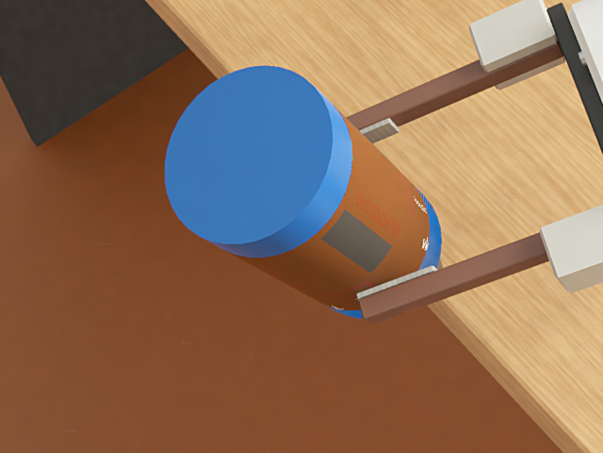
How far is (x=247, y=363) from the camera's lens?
151.5cm

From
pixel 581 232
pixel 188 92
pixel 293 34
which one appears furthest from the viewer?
pixel 188 92

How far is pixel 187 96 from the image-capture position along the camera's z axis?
171.6cm

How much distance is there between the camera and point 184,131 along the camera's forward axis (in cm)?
31.5

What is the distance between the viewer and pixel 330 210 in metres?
0.299

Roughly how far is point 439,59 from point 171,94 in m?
1.122

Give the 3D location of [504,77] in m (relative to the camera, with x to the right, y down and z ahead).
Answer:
(0.073, -0.053, 0.359)

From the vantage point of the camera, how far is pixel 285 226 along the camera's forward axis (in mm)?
290

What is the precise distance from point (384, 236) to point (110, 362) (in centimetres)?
124.0

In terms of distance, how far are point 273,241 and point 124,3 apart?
132.6 centimetres

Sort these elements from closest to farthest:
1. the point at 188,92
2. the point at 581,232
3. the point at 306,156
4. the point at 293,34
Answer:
the point at 306,156
the point at 581,232
the point at 293,34
the point at 188,92

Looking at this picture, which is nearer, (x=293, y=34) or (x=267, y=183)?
(x=267, y=183)

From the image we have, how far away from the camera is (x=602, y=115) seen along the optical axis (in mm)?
329

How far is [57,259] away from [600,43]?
1.357m

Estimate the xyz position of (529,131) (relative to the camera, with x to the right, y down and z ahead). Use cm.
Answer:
(14.1, -5.9, 62.3)

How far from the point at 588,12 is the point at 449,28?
0.331 meters

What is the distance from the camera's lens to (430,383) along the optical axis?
1502mm

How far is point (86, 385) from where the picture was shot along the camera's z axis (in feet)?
4.925

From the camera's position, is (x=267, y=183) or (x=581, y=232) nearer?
(x=267, y=183)

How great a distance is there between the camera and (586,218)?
319 millimetres

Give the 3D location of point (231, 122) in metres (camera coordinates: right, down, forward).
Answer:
(-0.022, -0.032, 0.309)

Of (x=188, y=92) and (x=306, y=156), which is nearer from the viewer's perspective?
(x=306, y=156)

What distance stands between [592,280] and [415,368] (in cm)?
120.2
